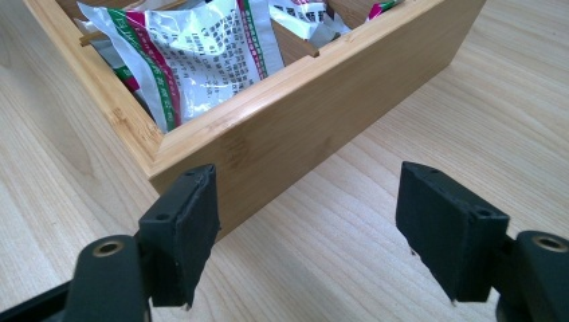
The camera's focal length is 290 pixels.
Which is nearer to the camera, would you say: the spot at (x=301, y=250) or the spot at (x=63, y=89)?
spot at (x=301, y=250)
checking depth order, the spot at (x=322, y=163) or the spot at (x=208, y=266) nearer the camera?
spot at (x=208, y=266)
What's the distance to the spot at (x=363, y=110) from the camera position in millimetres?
169
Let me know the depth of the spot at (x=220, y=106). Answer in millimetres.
104
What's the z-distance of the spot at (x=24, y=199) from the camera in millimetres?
166
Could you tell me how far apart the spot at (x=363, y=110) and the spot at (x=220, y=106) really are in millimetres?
95
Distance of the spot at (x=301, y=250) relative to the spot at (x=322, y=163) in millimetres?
55
